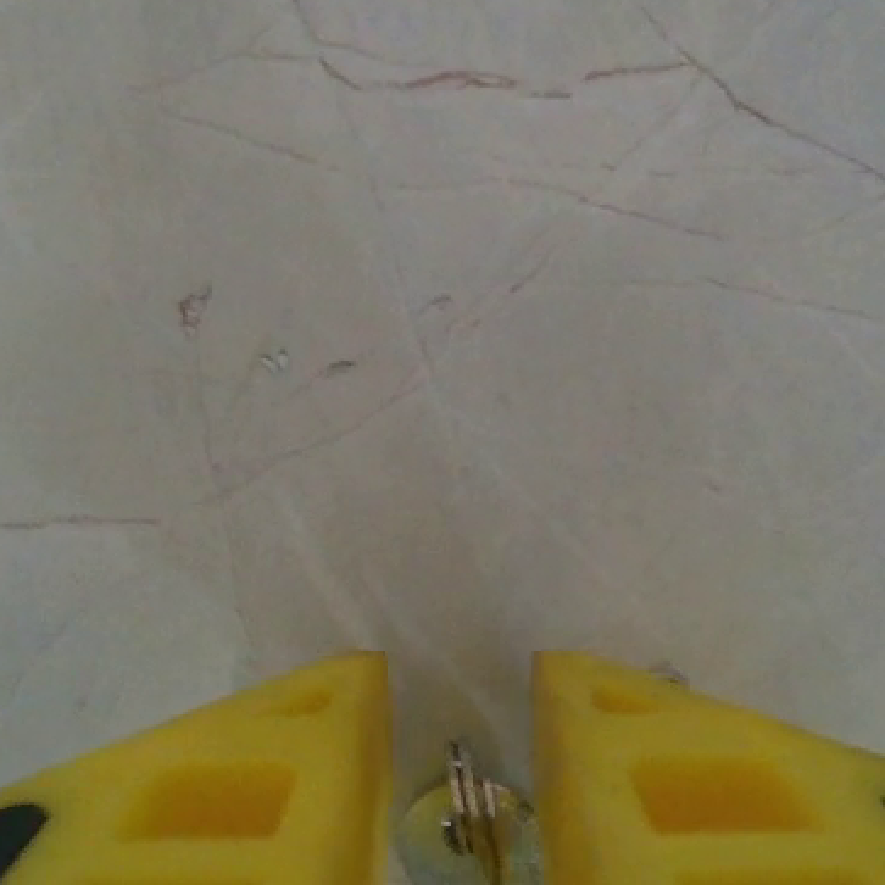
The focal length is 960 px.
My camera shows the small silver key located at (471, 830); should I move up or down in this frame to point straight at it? Down.
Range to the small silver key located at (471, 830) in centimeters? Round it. 9 cm.
